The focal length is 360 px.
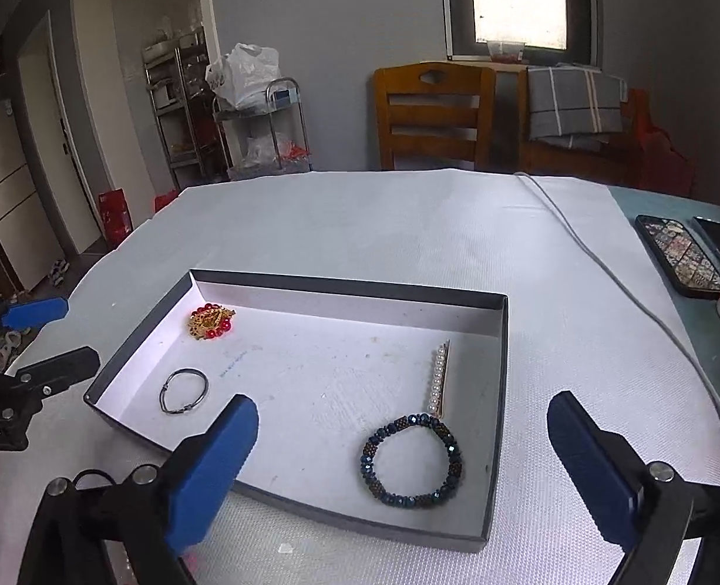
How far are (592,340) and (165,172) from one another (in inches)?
110.19

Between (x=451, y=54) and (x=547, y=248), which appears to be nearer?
(x=547, y=248)

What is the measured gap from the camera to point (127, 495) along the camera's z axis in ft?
0.189

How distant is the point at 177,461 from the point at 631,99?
1.203m

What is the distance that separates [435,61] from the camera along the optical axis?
981 mm

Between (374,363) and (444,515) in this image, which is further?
(374,363)

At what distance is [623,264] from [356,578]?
0.370 metres

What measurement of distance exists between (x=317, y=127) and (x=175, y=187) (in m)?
1.696

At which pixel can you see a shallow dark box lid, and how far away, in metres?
[345,290], 0.285 metres

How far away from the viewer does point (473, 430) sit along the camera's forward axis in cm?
20.4

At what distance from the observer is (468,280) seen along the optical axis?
0.324m

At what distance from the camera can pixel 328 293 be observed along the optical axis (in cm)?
29.2

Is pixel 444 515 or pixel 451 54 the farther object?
pixel 451 54

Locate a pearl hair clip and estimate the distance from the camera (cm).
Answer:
(440, 379), 23.7 cm

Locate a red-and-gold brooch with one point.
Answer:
[211,320]

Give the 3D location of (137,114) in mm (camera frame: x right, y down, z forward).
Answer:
(-1574, -1215, 1922)

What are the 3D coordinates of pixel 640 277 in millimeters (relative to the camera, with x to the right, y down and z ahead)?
(281, -17, 284)

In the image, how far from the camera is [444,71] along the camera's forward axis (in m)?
0.988

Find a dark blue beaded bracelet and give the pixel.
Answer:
[414,461]

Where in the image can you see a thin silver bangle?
(184,382)

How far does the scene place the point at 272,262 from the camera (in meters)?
0.398

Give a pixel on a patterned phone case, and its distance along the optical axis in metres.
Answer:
[681,256], 0.285 metres

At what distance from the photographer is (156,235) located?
0.529 metres
